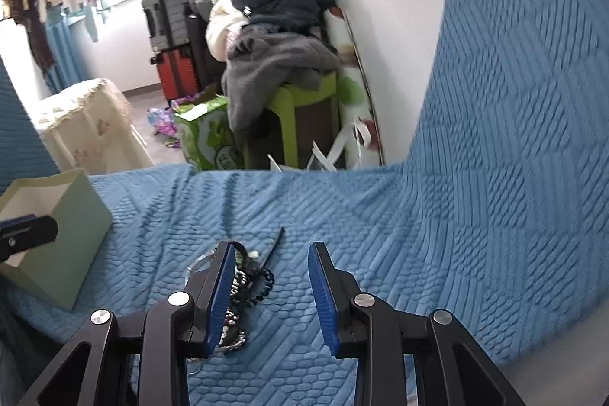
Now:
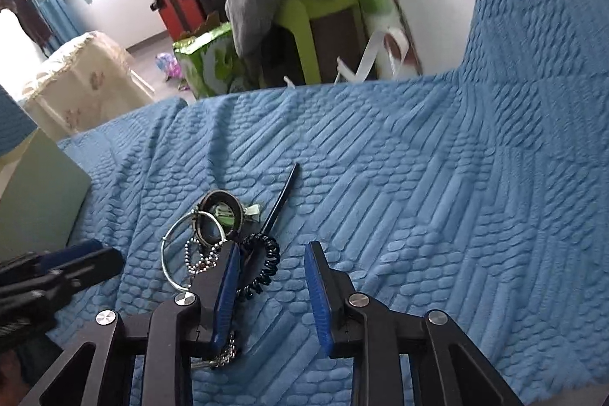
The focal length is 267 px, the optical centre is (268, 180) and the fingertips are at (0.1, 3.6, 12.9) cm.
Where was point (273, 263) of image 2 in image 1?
[267, 287]
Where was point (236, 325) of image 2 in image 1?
[241, 325]
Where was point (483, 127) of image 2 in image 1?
[415, 204]
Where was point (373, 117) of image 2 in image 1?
[336, 198]
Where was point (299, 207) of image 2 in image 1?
[282, 255]
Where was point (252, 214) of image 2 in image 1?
[253, 257]
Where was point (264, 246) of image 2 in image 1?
[263, 275]
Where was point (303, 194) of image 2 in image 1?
[285, 247]
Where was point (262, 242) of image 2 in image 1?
[262, 272]
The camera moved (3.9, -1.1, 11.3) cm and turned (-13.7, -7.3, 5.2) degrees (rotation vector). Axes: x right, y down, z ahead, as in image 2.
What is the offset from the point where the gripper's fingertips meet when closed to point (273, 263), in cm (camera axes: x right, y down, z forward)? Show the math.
Same point in image 1: (267, 287)
Lens distortion: too large to triangulate
Depth by eye ≈ 18.1 cm
Right of the camera ≈ 0.4 cm
Down from the camera ≈ 5.8 cm
From the fingertips = (right, down, depth) - fingertips = (0.4, 5.8, 18.1) - (0.1, 3.6, 12.9) = (0.3, 2.2, 5.2) cm
Would closing now pinch that exact spot? no
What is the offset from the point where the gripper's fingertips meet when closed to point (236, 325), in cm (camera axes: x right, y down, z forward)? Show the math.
Same point in image 1: (241, 325)
Lens distortion: too large to triangulate
Depth by eye ≈ 16.2 cm
Right of the camera ≈ -2.2 cm
Down from the camera ≈ 9.9 cm
From the fingertips = (right, down, depth) - fingertips = (-2.2, 9.9, 16.2) - (0.1, 3.6, 12.9) = (-2.3, 6.3, 3.3) cm
Would closing now pinch that exact spot? no
